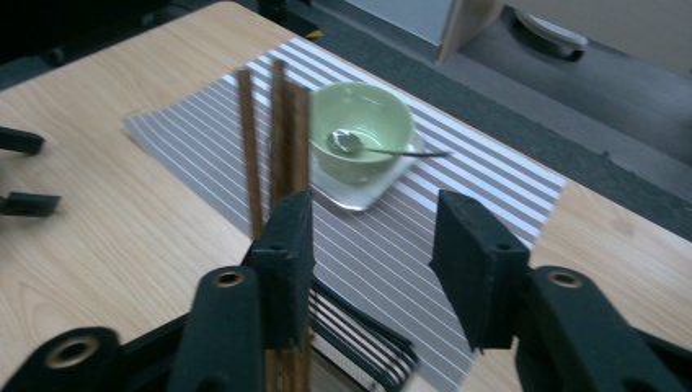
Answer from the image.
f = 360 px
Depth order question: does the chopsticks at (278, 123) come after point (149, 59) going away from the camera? nope
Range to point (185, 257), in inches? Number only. 13.4
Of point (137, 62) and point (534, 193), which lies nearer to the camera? point (534, 193)
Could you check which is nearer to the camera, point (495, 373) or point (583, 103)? point (495, 373)
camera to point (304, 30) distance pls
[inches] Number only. 65.4
